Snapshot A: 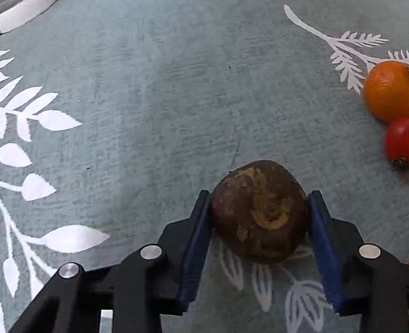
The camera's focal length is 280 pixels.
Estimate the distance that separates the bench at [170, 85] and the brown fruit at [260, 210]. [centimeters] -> Straight line: 11.3 cm.
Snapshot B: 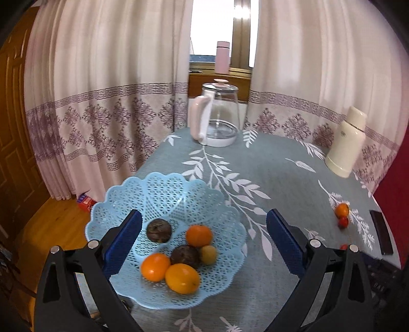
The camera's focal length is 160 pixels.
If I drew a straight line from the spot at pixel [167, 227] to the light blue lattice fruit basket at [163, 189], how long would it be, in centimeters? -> Roughly 7.7 cm in a straight line.
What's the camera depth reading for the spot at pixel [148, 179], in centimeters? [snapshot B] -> Looks like 26.4 cm.
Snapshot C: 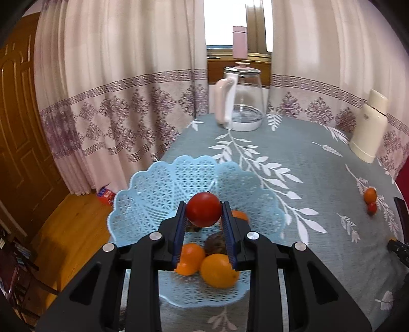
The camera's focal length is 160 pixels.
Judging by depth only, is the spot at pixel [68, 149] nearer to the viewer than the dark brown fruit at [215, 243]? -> nope
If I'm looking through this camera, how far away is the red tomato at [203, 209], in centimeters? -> Depth: 10.6 cm.
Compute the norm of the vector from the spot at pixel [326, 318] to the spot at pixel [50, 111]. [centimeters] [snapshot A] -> Around 20.9 cm.
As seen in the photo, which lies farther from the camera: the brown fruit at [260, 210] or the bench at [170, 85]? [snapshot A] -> I'd go with the bench.
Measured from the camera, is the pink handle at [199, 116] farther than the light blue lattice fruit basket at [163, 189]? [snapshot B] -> yep
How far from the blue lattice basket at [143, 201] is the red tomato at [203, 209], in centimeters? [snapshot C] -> Looks like 14.1 cm.
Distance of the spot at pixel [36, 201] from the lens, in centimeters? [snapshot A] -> About 14.8 cm.
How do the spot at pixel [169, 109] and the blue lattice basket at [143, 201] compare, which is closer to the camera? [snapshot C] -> The blue lattice basket at [143, 201], I think.
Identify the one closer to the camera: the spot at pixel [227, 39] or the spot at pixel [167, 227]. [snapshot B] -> The spot at pixel [167, 227] is closer to the camera.
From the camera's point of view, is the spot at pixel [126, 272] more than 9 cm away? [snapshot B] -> yep
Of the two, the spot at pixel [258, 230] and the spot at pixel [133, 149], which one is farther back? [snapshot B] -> The spot at pixel [133, 149] is deeper.
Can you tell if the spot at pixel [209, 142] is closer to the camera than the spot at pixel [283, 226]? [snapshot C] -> nope
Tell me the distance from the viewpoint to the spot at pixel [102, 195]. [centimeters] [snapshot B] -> Estimated at 102.4 cm.
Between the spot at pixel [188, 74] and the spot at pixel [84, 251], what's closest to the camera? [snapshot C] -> The spot at pixel [188, 74] is the nearer one.
